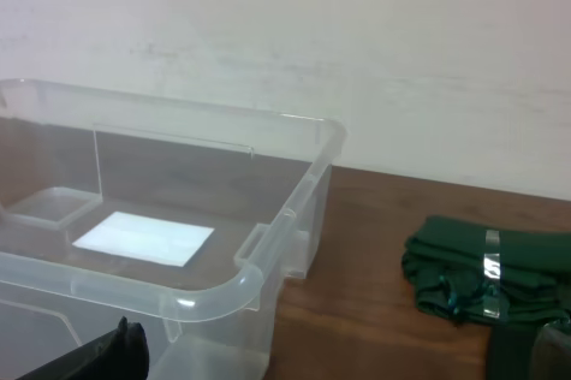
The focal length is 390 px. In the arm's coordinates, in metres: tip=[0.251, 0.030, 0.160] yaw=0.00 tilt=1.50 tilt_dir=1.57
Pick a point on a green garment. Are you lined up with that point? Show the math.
Green garment: pixel (546, 289)
Where the gripper would land if it went straight down: below the picture
Gap right in the picture ≈ 0.183 m
Gap up in the picture ≈ 0.200 m
Picture right, in the arm's axes = (cos(yaw), sin(yaw)) = (cos(0.00), sin(0.00)) = (1.000, 0.000)
Picture up, in the arm's axes = (-sin(yaw), cos(yaw)) = (0.000, 1.000)
Move = gap right × picture right + gap up × picture up = 0.183 × (1.000, 0.000) + 0.200 × (0.000, 1.000) = (0.183, 0.200) m
New position = tip + move = (0.251, 0.030) + (0.183, 0.200) = (0.434, 0.230) m
Length of the move = √(0.183² + 0.200²) = 0.271 m
Lined up (within 0.02 m)? 0.271 ≥ 0.02, so no
